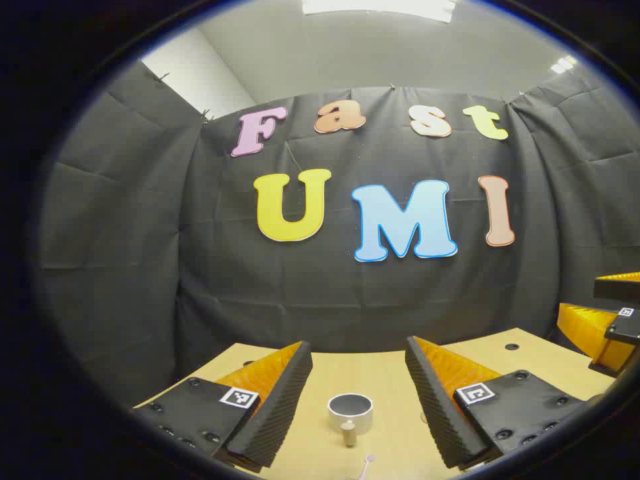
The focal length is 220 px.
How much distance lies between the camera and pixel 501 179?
22.30 inches

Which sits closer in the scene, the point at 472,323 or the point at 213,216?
the point at 472,323

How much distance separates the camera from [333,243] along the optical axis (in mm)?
728

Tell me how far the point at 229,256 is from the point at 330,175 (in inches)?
20.72

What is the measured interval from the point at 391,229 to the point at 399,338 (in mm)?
451

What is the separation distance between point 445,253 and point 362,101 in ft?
2.637

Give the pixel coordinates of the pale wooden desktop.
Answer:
(383,373)

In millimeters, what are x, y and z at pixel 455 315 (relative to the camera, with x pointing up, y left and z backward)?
(-312, -480, -614)

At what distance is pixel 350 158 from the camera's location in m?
0.736

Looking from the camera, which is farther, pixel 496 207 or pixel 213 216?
pixel 213 216

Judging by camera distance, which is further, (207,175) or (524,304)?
(207,175)

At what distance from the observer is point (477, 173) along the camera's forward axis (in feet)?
2.038

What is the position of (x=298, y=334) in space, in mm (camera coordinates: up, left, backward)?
(-400, 92, -728)

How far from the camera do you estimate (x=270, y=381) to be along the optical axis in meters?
0.083

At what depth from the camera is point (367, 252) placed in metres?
0.685

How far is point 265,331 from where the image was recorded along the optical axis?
761 mm

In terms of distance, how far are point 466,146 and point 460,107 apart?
287 mm

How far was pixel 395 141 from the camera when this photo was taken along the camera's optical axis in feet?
2.324
